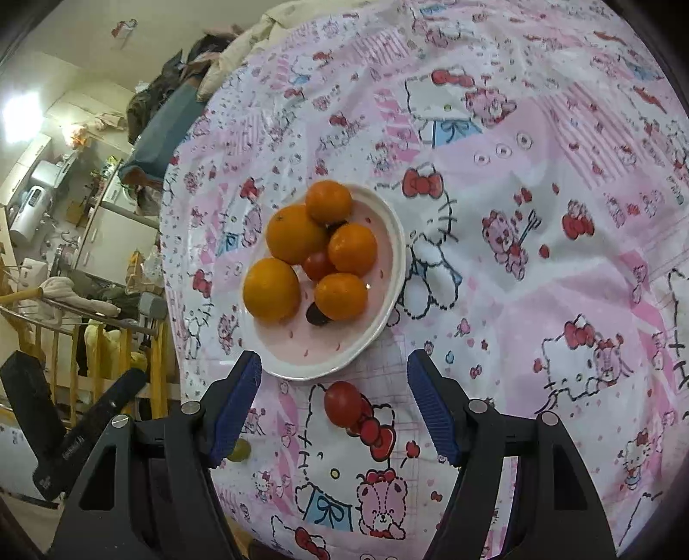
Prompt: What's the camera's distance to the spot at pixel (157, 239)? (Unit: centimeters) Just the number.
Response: 222.5

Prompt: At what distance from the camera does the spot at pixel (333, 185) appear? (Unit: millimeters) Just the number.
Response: 237

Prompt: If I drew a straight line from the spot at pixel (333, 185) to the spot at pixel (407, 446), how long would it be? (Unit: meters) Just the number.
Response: 0.233

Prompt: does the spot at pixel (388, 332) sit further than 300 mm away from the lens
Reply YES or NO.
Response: NO.

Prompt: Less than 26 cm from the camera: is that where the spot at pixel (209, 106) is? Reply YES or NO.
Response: NO.

